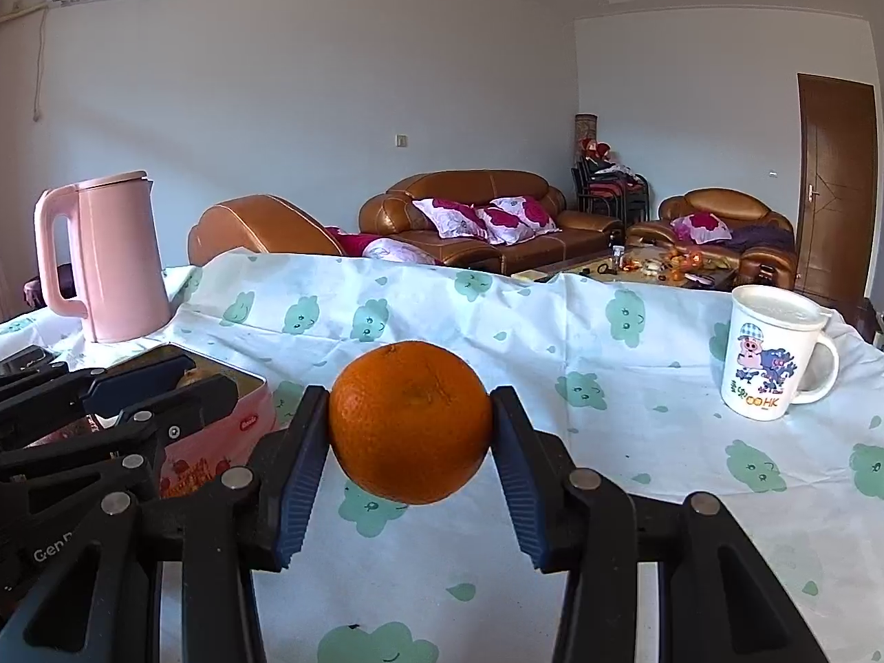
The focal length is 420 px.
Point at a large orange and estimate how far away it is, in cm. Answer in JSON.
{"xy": [411, 414], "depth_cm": 10.0}
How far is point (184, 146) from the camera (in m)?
2.163
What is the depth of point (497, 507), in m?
0.220
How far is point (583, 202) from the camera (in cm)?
396.5
